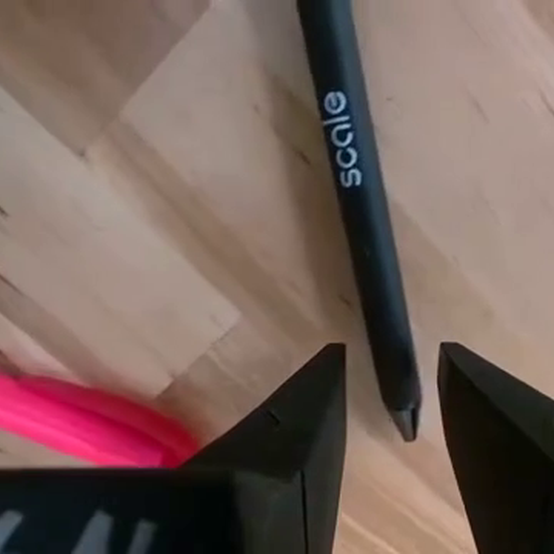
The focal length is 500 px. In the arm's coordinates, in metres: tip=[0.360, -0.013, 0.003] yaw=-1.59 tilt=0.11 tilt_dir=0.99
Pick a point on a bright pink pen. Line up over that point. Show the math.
Bright pink pen: pixel (19, 403)
Spot straight below the gripper: (399, 355)
Offset right in the image ~ -0.091 m
Offset up in the image ~ -0.015 m
Image right, in the arm's axes = (cos(yaw), sin(yaw)) = (cos(-1.59), sin(-1.59)) = (-0.019, -1.000)
Image up, in the arm's axes = (-sin(yaw), cos(yaw)) = (1.000, -0.019)
Move = offset right * image right + offset up * image up = -0.091 * (-0.019, -1.000) + (-0.015) * (1.000, -0.019) = (-0.013, 0.091) m
Goal = tip + move = (0.360, -0.013) + (-0.013, 0.091) = (0.347, 0.078) m
Distance to move = sqrt((-0.013)**2 + 0.091**2) = 0.092 m
Lined up already (within 0.02 m)? 0.092 >= 0.02, so no
